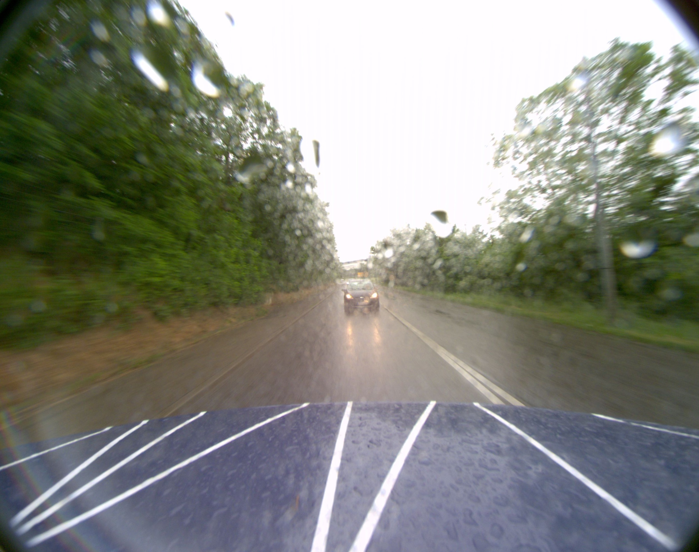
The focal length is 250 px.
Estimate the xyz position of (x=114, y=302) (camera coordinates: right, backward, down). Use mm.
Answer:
(-4821, -5001, 484)

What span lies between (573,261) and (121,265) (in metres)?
15.0

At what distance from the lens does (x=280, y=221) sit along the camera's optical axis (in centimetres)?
1486

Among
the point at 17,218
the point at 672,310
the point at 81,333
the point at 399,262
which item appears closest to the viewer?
the point at 81,333

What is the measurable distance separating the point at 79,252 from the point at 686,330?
14.4 metres

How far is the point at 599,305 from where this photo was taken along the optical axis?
9081 millimetres

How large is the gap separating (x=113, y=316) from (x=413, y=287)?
27677 mm

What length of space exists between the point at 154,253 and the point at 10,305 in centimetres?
346

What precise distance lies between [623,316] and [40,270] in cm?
1409

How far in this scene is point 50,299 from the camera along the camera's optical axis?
4.03 m

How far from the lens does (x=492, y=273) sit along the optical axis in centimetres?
1478

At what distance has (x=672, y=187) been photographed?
7.28 meters

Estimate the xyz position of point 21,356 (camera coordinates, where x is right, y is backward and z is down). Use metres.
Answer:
(-4.91, -3.66, 1.15)

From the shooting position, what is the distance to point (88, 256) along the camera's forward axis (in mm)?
5732

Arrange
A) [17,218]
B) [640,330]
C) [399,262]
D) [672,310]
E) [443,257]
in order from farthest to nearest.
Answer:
[399,262]
[443,257]
[672,310]
[640,330]
[17,218]

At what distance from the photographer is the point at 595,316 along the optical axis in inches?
287

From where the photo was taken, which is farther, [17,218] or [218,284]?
[218,284]

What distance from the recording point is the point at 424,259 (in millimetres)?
24880

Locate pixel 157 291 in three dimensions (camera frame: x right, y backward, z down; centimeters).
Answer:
(-507, -642, 34)

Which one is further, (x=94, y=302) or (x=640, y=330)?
(x=640, y=330)

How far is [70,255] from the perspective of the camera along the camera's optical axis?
5843 millimetres

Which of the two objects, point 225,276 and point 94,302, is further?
point 225,276

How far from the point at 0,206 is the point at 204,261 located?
4.30 m
